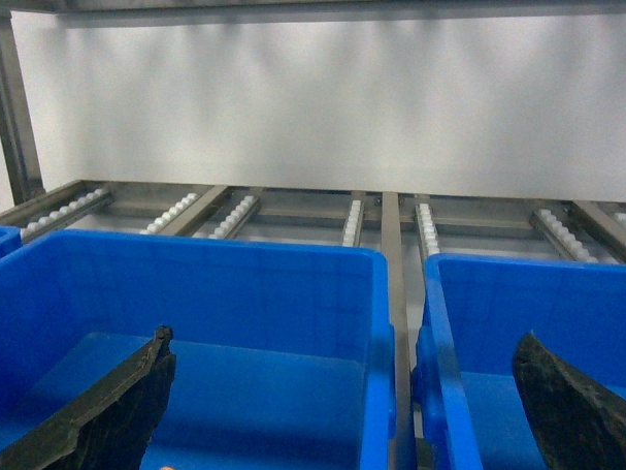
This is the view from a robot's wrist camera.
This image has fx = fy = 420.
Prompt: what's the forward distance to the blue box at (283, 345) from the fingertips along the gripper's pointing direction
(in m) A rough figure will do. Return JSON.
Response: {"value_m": 0.33}

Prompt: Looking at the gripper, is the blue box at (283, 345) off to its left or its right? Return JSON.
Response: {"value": "left"}

